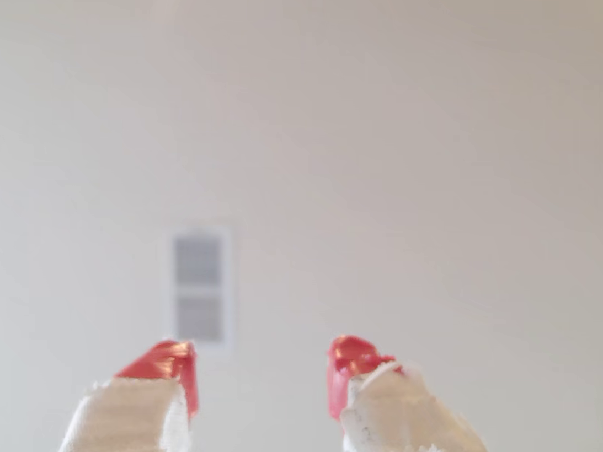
Input: The point at (65,85) — depth?
Output: 49 cm.
Input: Find the depth of the point at (595,429).
Output: The camera is 54 cm from the point at (595,429).
Input: Depth to the point at (267,155), please.
Output: I'd estimate 50 cm.
Input: Estimate how far from the lens the point at (422,265) is.
Output: Roughly 51 cm.
Input: How far does the point at (506,107) lie from the point of view of this shot?
Output: Its depth is about 49 cm.
Input: What's the range from the camera to the point at (164,266)?
Output: I'd estimate 51 cm.
Input: Tell me the distance from the viewpoint to the point at (342,42).
Output: 48 cm from the camera.
